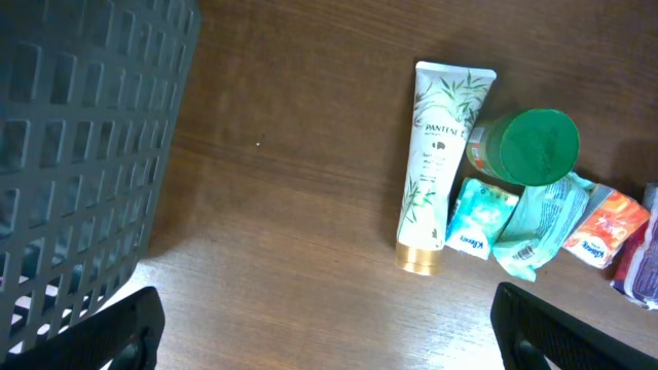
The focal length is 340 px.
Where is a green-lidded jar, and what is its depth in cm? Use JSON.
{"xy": [524, 145], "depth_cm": 27.5}
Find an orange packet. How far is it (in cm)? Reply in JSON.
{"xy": [615, 216], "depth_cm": 30.8}
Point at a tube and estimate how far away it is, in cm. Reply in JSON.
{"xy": [453, 86], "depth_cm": 32.7}
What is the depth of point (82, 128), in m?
0.209
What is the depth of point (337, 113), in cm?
36.1
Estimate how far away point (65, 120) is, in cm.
19.0
